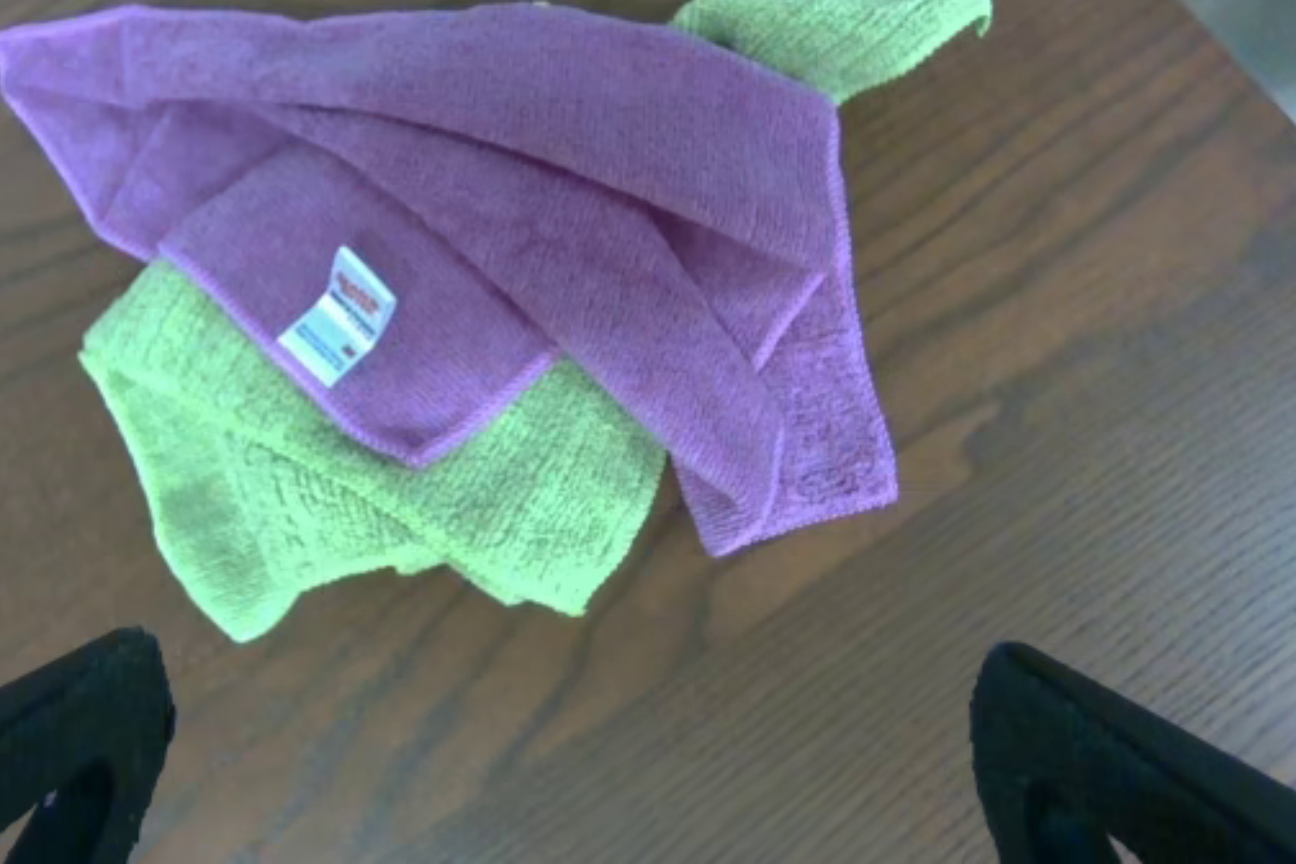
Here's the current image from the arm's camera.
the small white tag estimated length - 0.03 m
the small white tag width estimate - 0.02 m
